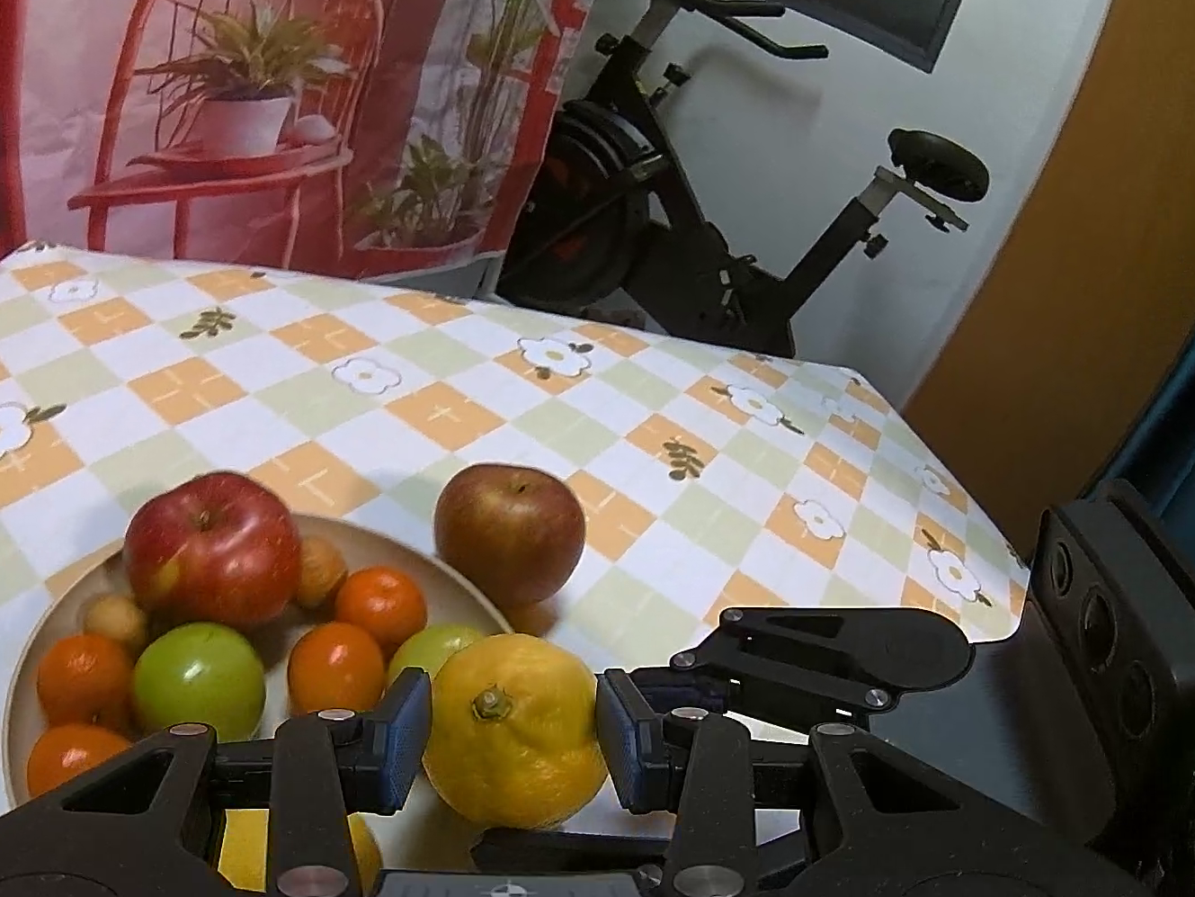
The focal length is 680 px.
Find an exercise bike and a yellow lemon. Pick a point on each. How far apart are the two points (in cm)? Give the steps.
Exercise bike: at (585, 237), depth ≈ 136.9 cm
Yellow lemon: at (511, 757), depth ≈ 15.3 cm
Offset in the image plane ≈ 70.3 cm
Depth offset = 136.9 - 15.3 = 121.6 cm
Straight-line distance = √(offset in the image plane² + depth offset²) = √(70.3² + 121.6²) = 140.5 cm
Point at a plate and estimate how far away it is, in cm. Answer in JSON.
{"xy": [425, 833], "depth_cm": 21.6}
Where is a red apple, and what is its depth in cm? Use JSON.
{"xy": [210, 549], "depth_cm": 21.0}
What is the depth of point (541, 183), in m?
1.347
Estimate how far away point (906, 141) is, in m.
0.848
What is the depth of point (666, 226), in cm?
127.8
